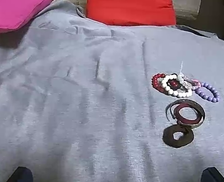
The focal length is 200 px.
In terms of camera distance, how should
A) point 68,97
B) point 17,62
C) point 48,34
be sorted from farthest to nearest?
point 48,34, point 17,62, point 68,97

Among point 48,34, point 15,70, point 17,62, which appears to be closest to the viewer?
point 15,70

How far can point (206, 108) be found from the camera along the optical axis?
0.34m

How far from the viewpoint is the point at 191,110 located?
0.33 metres

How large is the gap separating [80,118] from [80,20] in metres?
0.48

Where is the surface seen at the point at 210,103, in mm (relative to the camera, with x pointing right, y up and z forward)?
(192, -20, 352)

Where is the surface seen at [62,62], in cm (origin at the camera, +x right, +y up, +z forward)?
(-12.0, 7.2, 47.5)

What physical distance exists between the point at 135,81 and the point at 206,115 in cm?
15.6

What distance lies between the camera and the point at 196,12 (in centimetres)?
97.6

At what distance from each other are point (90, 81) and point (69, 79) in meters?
0.05

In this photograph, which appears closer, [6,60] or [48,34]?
[6,60]

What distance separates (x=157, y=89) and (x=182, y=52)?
22.3 centimetres

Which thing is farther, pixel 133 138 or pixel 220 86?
pixel 220 86

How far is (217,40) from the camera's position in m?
0.67

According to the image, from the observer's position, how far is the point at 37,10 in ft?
1.92

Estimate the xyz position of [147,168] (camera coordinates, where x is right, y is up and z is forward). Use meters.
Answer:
(0.046, -0.101, 0.241)

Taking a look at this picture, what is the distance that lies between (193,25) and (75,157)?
1035 millimetres

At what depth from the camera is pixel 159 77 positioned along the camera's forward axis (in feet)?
1.37

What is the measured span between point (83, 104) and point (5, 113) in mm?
148

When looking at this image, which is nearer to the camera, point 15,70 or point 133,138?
point 133,138

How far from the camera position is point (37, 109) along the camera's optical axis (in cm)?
34.0

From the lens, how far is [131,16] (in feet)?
2.62

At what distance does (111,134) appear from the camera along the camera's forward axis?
29.1cm
